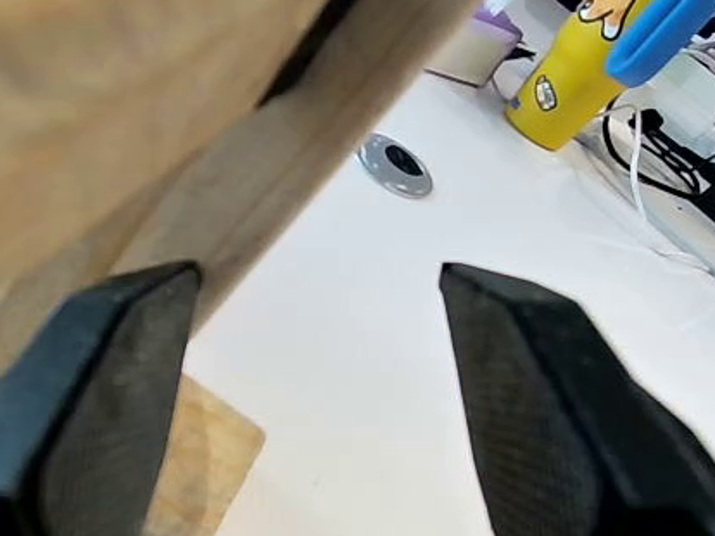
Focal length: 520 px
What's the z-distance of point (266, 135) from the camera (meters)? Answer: 0.098 metres
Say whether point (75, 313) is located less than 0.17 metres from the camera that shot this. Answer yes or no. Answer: yes
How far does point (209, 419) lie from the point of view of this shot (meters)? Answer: 0.160 metres
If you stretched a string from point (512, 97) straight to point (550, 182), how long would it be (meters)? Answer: 0.149 metres
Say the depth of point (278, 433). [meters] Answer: 0.172 metres
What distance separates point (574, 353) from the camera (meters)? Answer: 0.069 metres
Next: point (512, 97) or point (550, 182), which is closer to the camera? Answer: point (550, 182)
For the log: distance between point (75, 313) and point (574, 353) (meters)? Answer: 0.066 metres
